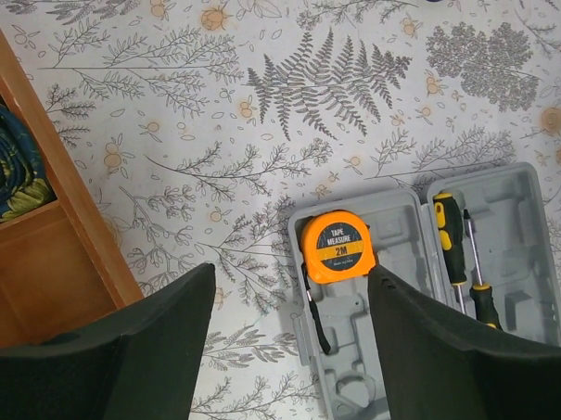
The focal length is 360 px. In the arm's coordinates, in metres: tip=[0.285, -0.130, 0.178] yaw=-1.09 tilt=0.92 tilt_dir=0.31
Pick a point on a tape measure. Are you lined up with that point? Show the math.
Tape measure: at (337, 246)
Spot straight below the gripper: (251, 253)
Offset right in the image ~ 0.067 m
Offset up in the image ~ 0.007 m
Image right, in the arm's axes = (cos(yaw), sin(yaw)) = (cos(-1.09), sin(-1.09)) = (0.462, -0.887)
Image up, in the arm's axes = (-sin(yaw), cos(yaw)) = (0.887, 0.462)
Move = offset right * image right + offset up * image up = 0.067 * (0.462, -0.887) + 0.007 * (0.887, 0.462) = (0.037, -0.056) m
Goal = tip + move = (0.285, -0.130) + (0.037, -0.056) = (0.322, -0.186) m
Length of the move = sqrt(0.037**2 + (-0.056)**2) = 0.067 m
Lined up (within 0.02 m)? 0.067 >= 0.02, so no
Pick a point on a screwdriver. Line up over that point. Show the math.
Screwdriver: at (480, 292)
Spot straight below the gripper: (251, 253)
Offset right in the image ~ 0.209 m
Offset up in the image ~ -0.037 m
Image right, in the arm's axes = (cos(yaw), sin(yaw)) = (cos(-1.09), sin(-1.09)) = (0.462, -0.887)
Image up, in the arm's axes = (-sin(yaw), cos(yaw)) = (0.887, 0.462)
Move = offset right * image right + offset up * image up = 0.209 * (0.462, -0.887) + (-0.037) * (0.887, 0.462) = (0.064, -0.202) m
Goal = tip + move = (0.285, -0.130) + (0.064, -0.202) = (0.349, -0.332) m
Length of the move = sqrt(0.064**2 + (-0.202)**2) = 0.212 m
Lined up before moving (within 0.02 m)? 0.212 >= 0.02, so no
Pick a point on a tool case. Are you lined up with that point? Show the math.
Tool case: at (502, 197)
Spot straight below the gripper: (251, 253)
Offset right in the image ~ 0.242 m
Offset up in the image ~ 0.054 m
Image right, in the arm's axes = (cos(yaw), sin(yaw)) = (cos(-1.09), sin(-1.09)) = (0.462, -0.887)
Image up, in the arm's axes = (-sin(yaw), cos(yaw)) = (0.887, 0.462)
Move = offset right * image right + offset up * image up = 0.242 * (0.462, -0.887) + 0.054 * (0.887, 0.462) = (0.160, -0.190) m
Goal = tip + move = (0.285, -0.130) + (0.160, -0.190) = (0.445, -0.320) m
Length of the move = sqrt(0.160**2 + (-0.190)**2) = 0.248 m
Lined up (within 0.02 m)? 0.248 >= 0.02, so no
